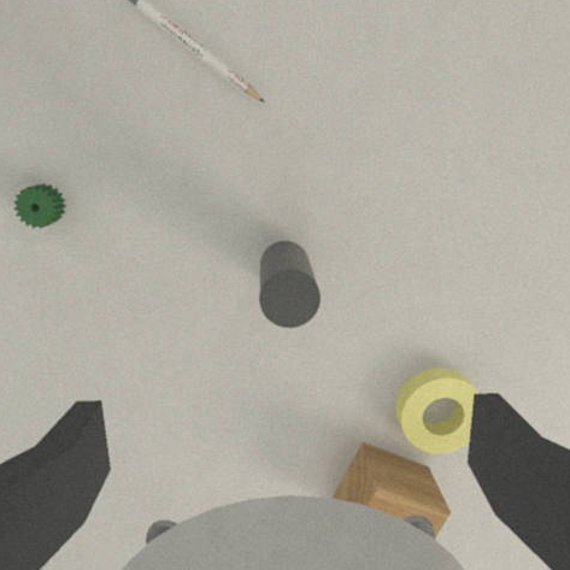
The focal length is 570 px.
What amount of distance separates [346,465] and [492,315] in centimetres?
16.5

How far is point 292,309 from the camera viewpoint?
0.33 m

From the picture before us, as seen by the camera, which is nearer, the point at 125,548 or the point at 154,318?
the point at 154,318

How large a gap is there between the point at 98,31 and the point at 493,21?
0.25m

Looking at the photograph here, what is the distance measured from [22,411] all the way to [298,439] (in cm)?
21.3

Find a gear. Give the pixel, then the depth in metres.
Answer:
(40, 205), 0.370 metres

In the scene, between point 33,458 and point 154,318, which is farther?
point 154,318

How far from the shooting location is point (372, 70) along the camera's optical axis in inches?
14.71

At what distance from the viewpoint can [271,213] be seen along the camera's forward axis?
39.6 centimetres

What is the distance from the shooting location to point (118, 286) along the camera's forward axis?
15.99 inches

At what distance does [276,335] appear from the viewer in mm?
421

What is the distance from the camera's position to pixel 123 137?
1.244 feet

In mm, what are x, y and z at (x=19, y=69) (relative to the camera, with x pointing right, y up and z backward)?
(-169, 137, -366)

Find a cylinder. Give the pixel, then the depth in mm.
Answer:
(287, 286), 324 mm

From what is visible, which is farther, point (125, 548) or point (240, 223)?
point (125, 548)

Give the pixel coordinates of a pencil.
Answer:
(189, 41)

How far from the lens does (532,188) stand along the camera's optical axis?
39.8 centimetres

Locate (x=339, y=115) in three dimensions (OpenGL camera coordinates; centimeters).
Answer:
(3.6, 11.3, -38.0)

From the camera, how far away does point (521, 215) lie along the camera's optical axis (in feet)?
1.32

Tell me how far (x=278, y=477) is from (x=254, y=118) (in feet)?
0.91

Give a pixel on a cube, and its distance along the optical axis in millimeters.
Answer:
(393, 486), 400 millimeters
